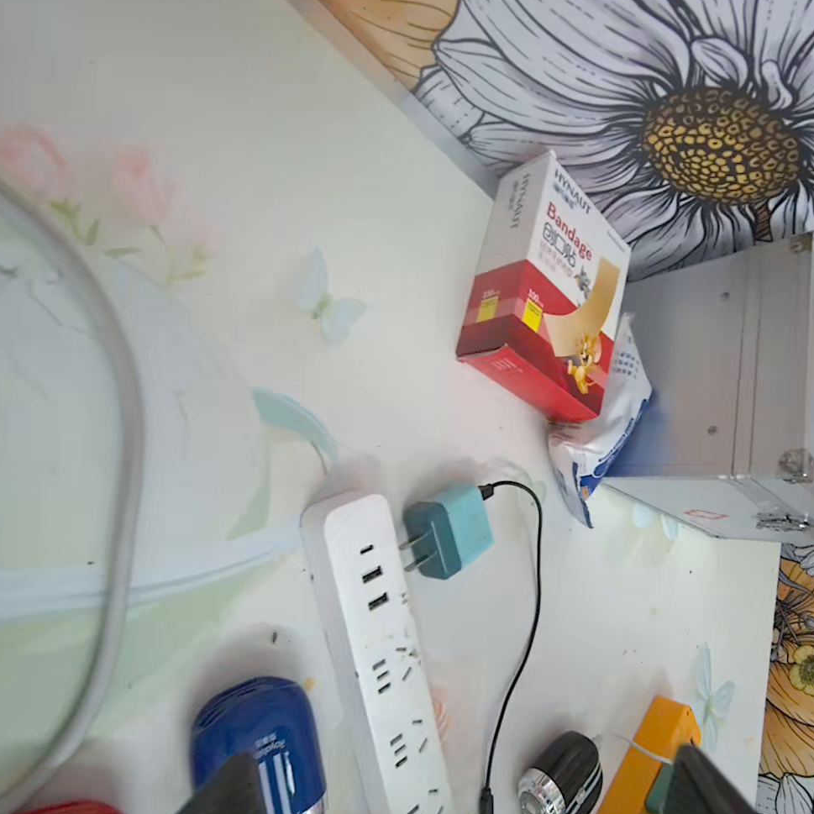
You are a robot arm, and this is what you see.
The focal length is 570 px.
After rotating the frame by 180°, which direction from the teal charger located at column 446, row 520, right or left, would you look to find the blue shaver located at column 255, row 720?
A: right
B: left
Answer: A: right
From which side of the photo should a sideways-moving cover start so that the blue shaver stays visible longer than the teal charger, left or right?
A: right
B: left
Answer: A: right
